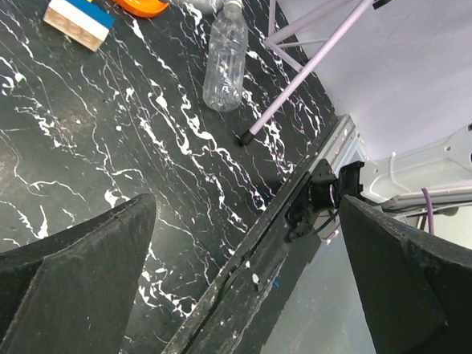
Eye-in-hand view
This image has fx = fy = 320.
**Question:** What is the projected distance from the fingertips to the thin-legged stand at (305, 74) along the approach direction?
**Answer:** Estimated 35.2 centimeters.

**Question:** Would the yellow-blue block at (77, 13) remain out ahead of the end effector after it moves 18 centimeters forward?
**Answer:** Yes

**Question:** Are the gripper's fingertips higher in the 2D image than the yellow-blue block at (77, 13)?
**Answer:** No.

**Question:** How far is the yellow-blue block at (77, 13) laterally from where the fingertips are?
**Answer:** Roughly 20.5 centimeters to the left.

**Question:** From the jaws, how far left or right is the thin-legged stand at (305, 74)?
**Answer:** Maybe 8.8 centimeters to the right.

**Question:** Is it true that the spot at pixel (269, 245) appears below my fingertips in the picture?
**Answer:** Yes.

